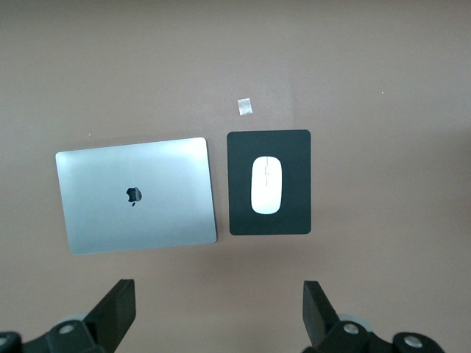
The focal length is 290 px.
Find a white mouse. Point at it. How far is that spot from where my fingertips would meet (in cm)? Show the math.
Where the fingertips would meet: at (219, 287), depth: about 16.4 cm
White mouse: at (266, 194), depth: about 54.3 cm
Ahead = object depth - fingertip depth = 54.3 - 16.4 = 37.9 cm
Right of the fingertips: about 6.4 cm
Down from the fingertips: about -3.4 cm
Total distance = sqrt(ahead^2 + right^2 + down^2) = sqrt(37.9^2 + 6.4^2 + (-3.4)^2) = 38.6 cm
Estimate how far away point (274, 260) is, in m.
0.577
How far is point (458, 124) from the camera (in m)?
0.542
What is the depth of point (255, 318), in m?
0.589
